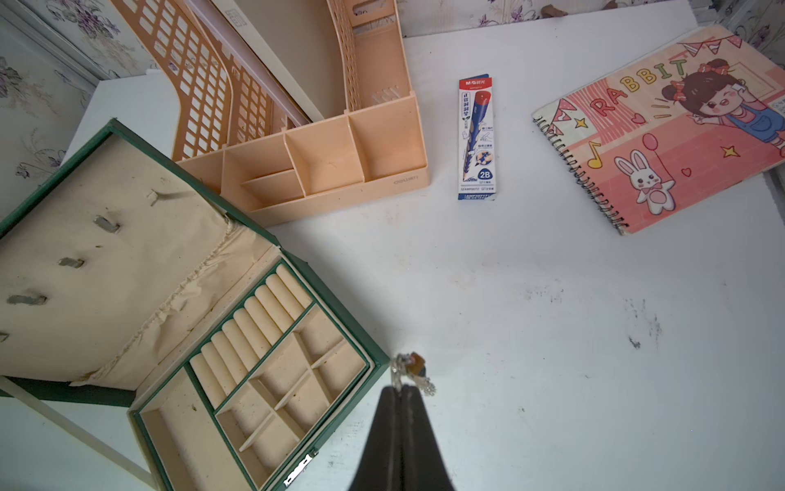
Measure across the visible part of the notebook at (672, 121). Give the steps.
Physical span ≈ 20.2 cm
Opposite edges: (641, 58), (709, 196)
Apparent span = √((709 - 641)² + (196 - 58)²) = 154 px
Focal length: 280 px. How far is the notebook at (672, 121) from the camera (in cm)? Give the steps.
Depth = focal length · physical span / apparent span = 280 · 20.2 / 154 = 36.7 cm
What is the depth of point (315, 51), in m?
0.340
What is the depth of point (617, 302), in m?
0.299
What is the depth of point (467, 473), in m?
0.275
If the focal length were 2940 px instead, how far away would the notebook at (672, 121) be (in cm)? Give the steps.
Depth = focal length · physical span / apparent span = 2940 · 20.2 / 154 = 385.6 cm
